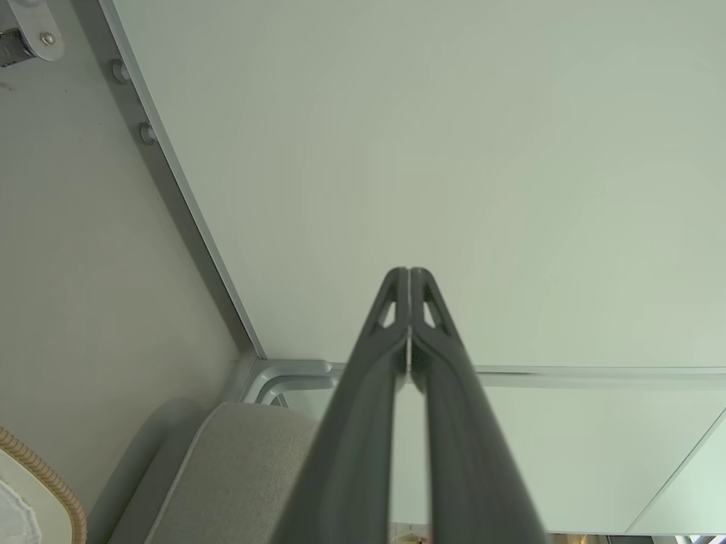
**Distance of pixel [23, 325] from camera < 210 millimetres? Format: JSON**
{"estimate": false}

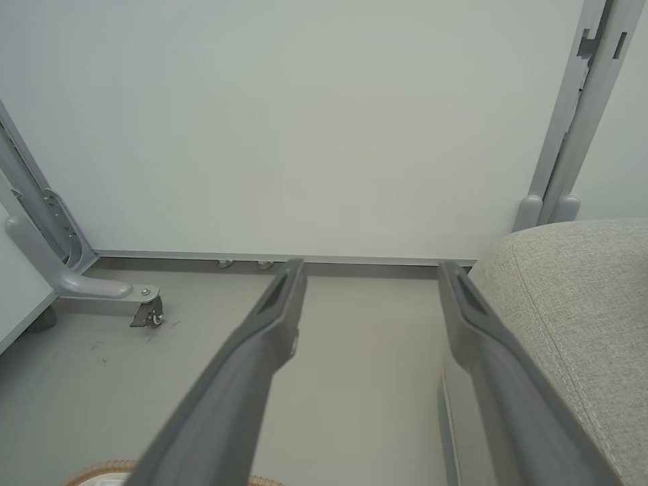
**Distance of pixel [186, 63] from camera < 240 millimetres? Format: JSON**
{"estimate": false}

